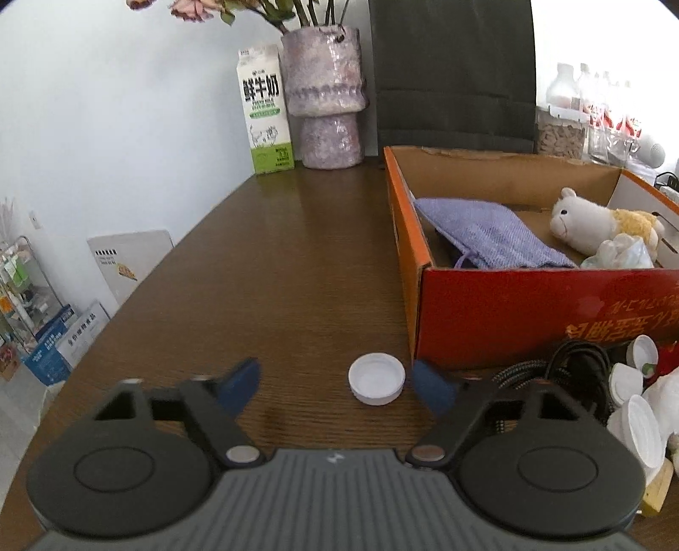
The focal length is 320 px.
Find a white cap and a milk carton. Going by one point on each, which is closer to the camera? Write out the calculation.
White cap: at (376, 375), depth ≈ 16.3 cm
Milk carton: at (260, 79), depth ≈ 43.3 cm
Depths: 16.3 < 43.3
Closer: white cap
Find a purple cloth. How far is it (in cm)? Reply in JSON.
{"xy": [491, 237], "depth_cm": 20.6}
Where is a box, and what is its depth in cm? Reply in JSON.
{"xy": [467, 318], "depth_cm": 14.0}
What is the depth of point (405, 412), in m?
0.15
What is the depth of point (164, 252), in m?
0.82
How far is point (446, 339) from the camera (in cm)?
15.0
